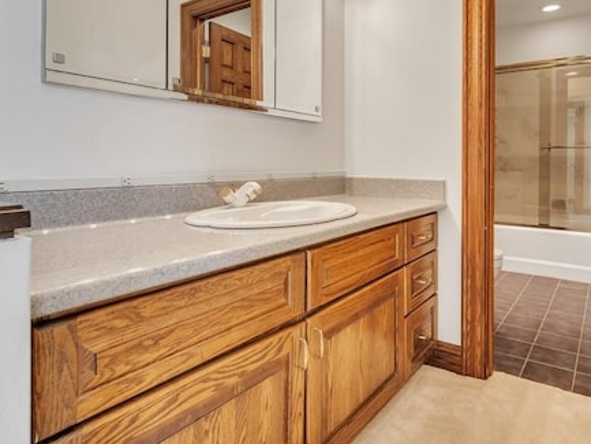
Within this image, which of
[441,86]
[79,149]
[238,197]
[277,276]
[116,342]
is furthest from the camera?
[441,86]

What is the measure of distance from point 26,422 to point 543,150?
14.1 feet

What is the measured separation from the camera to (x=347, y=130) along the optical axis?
2203 mm

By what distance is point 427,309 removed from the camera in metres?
1.83

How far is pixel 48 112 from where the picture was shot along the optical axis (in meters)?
1.12

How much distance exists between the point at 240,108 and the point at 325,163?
622 mm

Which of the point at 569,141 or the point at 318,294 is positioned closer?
the point at 318,294

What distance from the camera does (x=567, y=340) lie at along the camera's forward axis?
2157mm

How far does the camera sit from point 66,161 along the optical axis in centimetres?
116

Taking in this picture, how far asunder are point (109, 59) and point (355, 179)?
4.37ft

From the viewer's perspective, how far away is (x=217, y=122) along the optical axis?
1554 millimetres

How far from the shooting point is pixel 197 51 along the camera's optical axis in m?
1.44

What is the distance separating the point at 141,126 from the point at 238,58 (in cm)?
51

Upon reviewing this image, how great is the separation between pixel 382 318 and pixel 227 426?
0.71m

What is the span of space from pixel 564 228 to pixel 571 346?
5.87ft

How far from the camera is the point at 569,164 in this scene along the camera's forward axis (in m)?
3.58

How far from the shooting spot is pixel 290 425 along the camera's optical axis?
3.60 feet

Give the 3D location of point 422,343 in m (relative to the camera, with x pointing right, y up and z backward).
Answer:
(0.57, -0.53, -1.80)

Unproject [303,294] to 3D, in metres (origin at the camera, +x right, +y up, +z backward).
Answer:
(0.03, -0.19, -1.10)

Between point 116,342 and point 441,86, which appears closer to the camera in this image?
point 116,342

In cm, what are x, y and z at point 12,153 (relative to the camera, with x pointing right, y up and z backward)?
(-70, 18, -107)

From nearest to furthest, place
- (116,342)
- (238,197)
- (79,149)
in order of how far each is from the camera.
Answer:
(116,342), (79,149), (238,197)

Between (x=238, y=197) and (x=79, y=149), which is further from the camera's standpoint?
(x=238, y=197)
